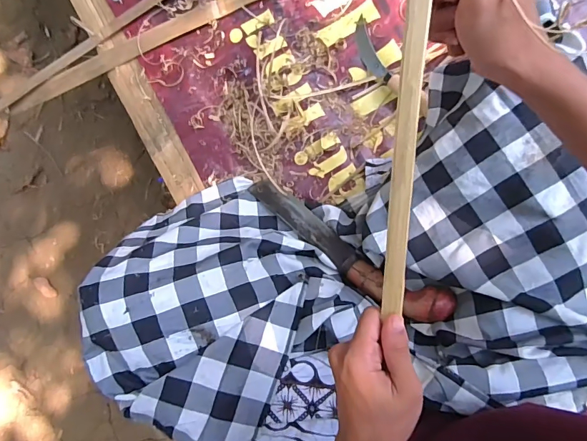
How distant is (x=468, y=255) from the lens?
451mm

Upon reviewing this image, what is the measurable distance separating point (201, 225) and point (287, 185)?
153 mm

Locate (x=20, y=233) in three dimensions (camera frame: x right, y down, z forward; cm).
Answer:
(-81.0, 3.7, 122.1)

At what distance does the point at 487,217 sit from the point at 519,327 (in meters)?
0.123

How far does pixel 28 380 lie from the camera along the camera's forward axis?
1.199 meters

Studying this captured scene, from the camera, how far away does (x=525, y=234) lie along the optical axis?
44.0 cm

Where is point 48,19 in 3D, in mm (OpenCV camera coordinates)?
(-714, -584, 1199)

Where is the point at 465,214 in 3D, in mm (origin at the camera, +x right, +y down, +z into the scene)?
(198, -7, 472)

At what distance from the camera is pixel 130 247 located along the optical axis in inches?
22.76

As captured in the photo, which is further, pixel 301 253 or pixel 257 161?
pixel 257 161

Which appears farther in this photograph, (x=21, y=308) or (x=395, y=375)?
(x=21, y=308)

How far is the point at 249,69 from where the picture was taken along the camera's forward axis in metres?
0.668

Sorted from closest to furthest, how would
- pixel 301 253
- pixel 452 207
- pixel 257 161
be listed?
pixel 452 207 < pixel 301 253 < pixel 257 161

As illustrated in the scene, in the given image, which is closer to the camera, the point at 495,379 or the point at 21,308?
the point at 495,379

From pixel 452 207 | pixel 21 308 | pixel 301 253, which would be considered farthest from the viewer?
pixel 21 308

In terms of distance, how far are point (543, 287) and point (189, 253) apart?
414 mm

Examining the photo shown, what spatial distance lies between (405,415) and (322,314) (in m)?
0.195

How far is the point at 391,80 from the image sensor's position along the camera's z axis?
61.1 cm

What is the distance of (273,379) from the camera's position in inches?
19.09

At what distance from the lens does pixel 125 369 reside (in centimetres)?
50.0

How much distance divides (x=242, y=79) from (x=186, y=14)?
0.479 feet

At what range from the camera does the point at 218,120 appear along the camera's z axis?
683 millimetres

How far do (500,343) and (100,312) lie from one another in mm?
452
